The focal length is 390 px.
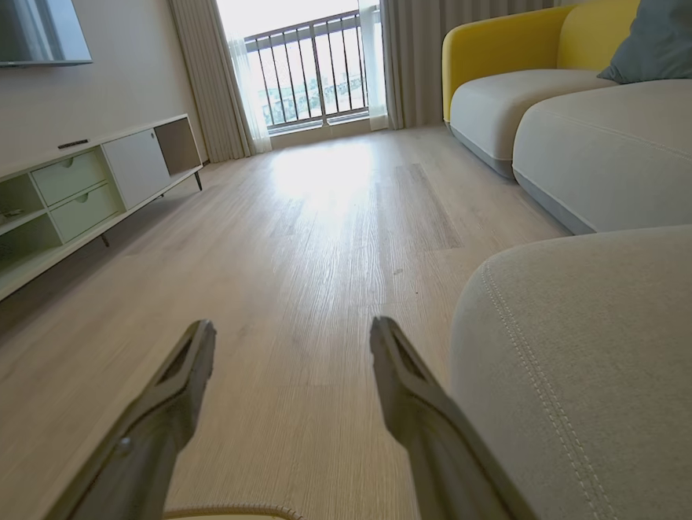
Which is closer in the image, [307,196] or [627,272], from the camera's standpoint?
[627,272]

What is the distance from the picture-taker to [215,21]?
10.077 ft

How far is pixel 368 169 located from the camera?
2333 mm

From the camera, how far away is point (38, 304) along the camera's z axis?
134.9 centimetres

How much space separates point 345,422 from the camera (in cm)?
72.0

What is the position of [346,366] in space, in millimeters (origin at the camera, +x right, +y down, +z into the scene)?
(-2, 232, 853)

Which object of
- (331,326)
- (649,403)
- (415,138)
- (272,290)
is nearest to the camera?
(649,403)

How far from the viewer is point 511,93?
166.4cm

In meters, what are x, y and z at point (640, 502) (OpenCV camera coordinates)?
(0.161, 0.133, 0.230)

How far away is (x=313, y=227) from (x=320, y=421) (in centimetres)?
100.8

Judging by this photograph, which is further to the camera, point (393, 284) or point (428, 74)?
point (428, 74)

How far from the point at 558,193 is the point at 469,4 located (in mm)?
2506

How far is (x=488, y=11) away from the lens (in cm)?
305.5

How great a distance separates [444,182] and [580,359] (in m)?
1.63

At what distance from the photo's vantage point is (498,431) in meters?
0.38

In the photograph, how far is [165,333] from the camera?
3.459 ft

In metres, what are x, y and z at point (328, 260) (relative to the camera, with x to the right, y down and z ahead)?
(-0.061, 0.004, 1.328)

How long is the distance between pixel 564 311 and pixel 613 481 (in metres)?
0.16

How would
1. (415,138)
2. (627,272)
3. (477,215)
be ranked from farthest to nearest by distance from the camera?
1. (415,138)
2. (477,215)
3. (627,272)

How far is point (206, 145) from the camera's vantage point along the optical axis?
11.494 ft

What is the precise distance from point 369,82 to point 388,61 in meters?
0.23

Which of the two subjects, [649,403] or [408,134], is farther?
[408,134]

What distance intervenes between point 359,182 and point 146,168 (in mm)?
1117
